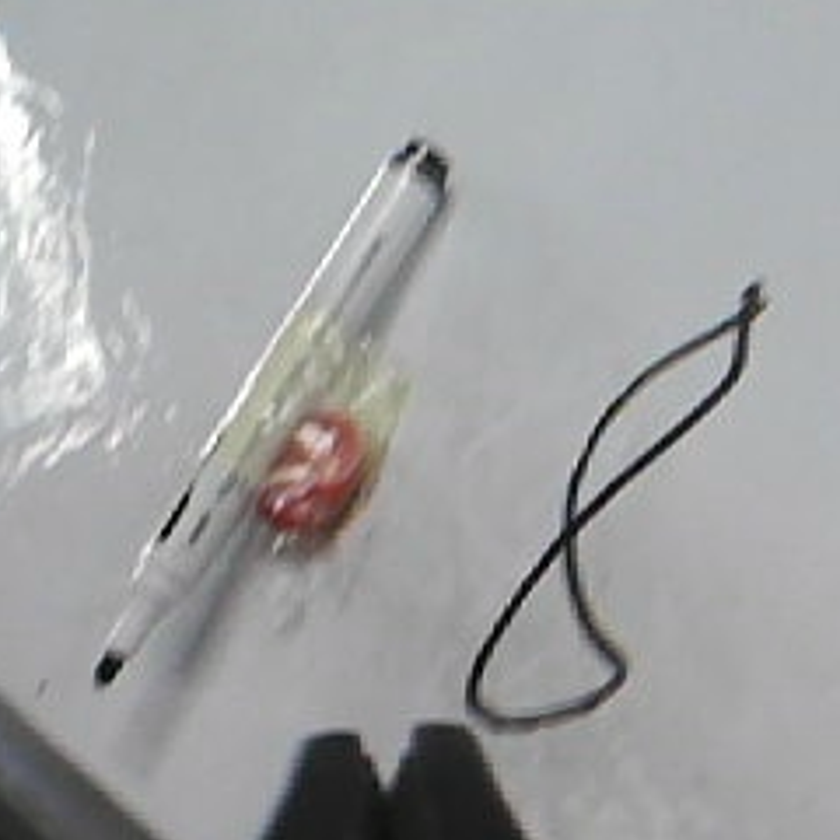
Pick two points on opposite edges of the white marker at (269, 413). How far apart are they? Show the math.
Actual size: about 14.6 cm
Edges: (99, 683), (436, 151)
Size in the image = sqrt((436 - 99)^2 + (683 - 151)^2) = 630 px
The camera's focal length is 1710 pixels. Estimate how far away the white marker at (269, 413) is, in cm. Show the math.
Depth = focal length * actual size / size in the image = 1710 * 14.6 / 630 = 39.6 cm
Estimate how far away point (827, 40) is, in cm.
34.6
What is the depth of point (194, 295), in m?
0.453
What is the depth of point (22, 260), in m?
0.519
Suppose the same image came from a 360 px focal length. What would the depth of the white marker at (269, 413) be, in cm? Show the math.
Depth = focal length * actual size / size in the image = 360 * 14.6 / 630 = 8.3 cm
